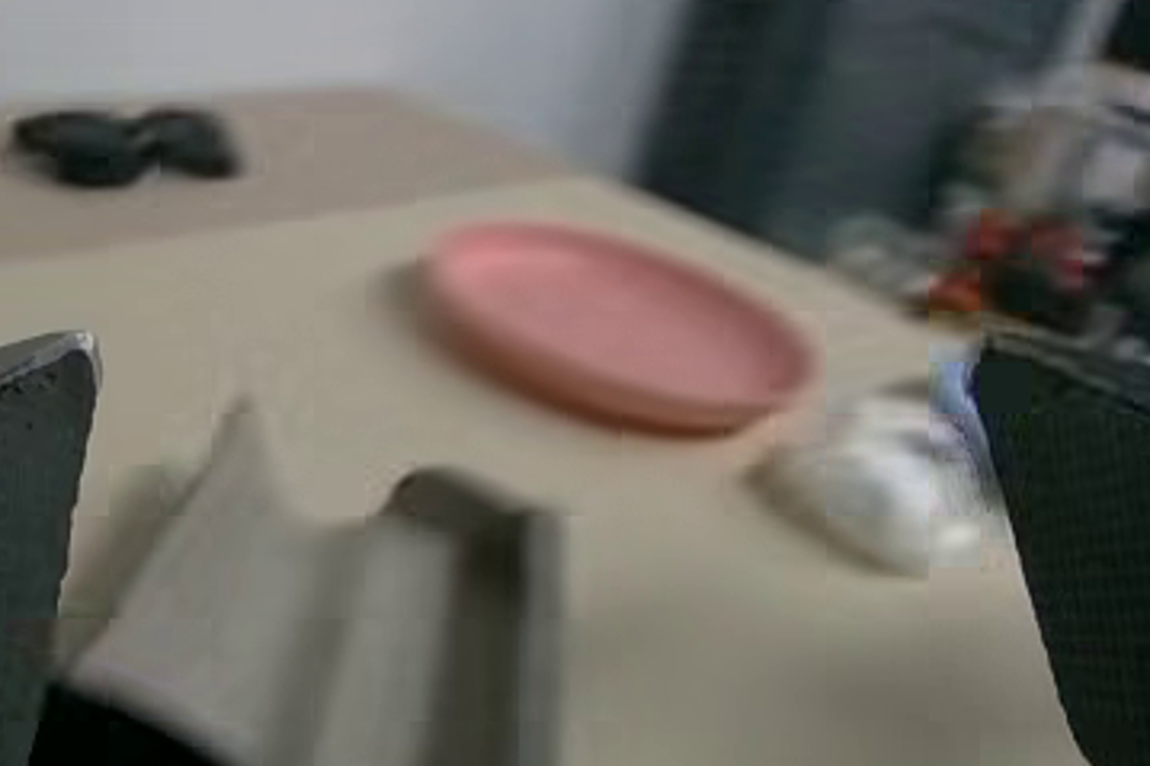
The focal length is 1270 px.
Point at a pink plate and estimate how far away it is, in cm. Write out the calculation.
Location: (591, 322)
Edge pixels: (426, 268), (800, 392)
Size in the image = sqrt((800 - 426)^2 + (392 - 268)^2) = 394 px
True size: about 18.5 cm
Distance from the camera = focal length * true size / size in the image = 1270 * 18.5 / 394 = 59.6 cm
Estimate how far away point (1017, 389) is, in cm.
9.5
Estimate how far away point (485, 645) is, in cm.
36.5
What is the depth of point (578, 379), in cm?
53.2
